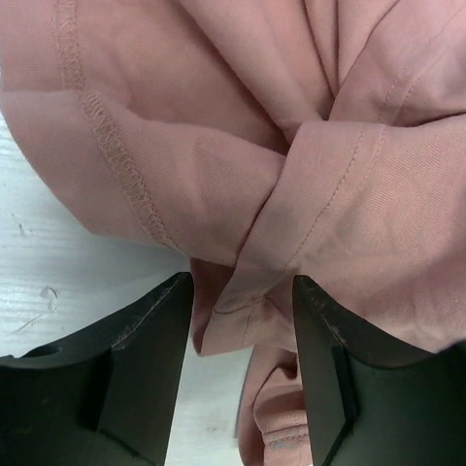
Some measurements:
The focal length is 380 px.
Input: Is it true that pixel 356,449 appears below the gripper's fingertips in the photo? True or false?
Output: true
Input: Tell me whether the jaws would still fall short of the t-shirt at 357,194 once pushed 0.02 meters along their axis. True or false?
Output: false
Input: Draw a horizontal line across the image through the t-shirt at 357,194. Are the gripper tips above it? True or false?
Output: false
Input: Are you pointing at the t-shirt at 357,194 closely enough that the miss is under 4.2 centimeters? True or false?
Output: false
